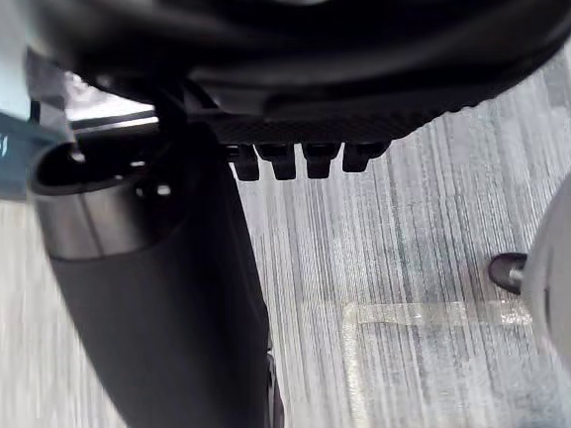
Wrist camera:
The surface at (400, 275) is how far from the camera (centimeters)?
roughly 56.6 centimetres
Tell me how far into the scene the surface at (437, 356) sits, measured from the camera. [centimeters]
roughly 52.2 centimetres
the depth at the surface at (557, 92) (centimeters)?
roughly 49.2 centimetres
